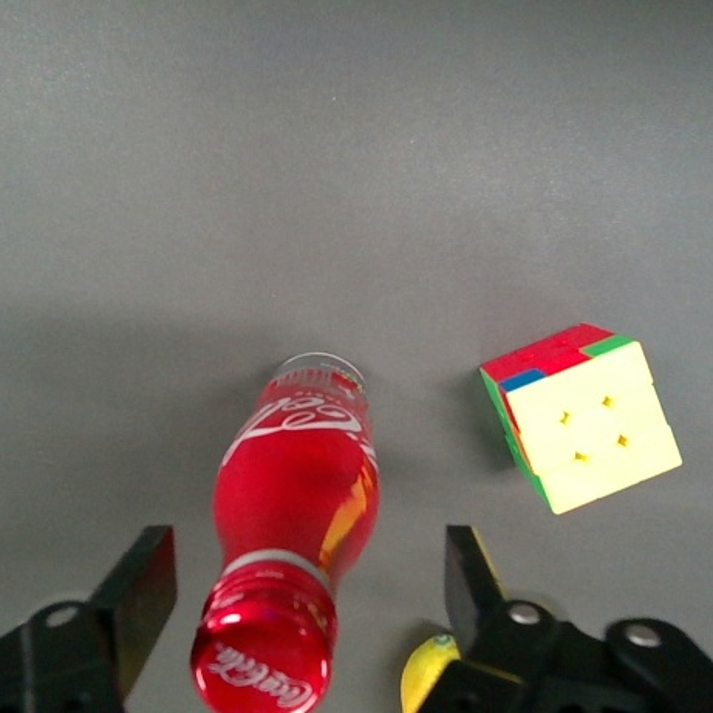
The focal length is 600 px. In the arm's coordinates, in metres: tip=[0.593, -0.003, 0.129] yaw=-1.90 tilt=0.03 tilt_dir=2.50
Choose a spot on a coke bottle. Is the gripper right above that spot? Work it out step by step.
Coke bottle: pixel (296, 487)
Where the gripper would land: (302, 547)
Error right in the picture ≈ -0.001 m
Error up in the picture ≈ 0.015 m
Picture right, in the arm's axes = (cos(yaw), sin(yaw)) = (cos(-1.90), sin(-1.90)) = (-0.323, -0.946)
Picture up, in the arm's axes = (-sin(yaw), cos(yaw)) = (0.946, -0.323)
Move = error right · picture right + error up · picture up = -0.001 · (-0.323, -0.946) + 0.015 · (0.946, -0.323) = (0.015, -0.004) m
Goal = tip + move = (0.593, -0.003) + (0.015, -0.004) = (0.608, -0.007) m
Length of the move = √(0.015² + (-0.004)²) = 0.016 m
Lined up (within 0.02 m)? 0.016 < 0.02, so yes
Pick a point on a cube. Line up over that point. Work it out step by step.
Cube: pixel (588, 433)
Where the gripper would land: (302, 547)
Error right in the picture ≈ 0.110 m
Error up in the picture ≈ 0.001 m
Picture right, in the arm's axes = (cos(yaw), sin(yaw)) = (cos(-1.90), sin(-1.90)) = (-0.323, -0.946)
Picture up, in the arm's axes = (-sin(yaw), cos(yaw)) = (0.946, -0.323)
Move = error right · picture right + error up · picture up = 0.110 · (-0.323, -0.946) + 0.001 · (0.946, -0.323) = (-0.035, -0.104) m
Goal = tip + move = (0.593, -0.003) + (-0.035, -0.104) = (0.558, -0.107) m
Length of the move = √((-0.035)² + (-0.104)²) = 0.110 m
Lined up already (within 0.02 m)? 0.110 ≥ 0.02, so no
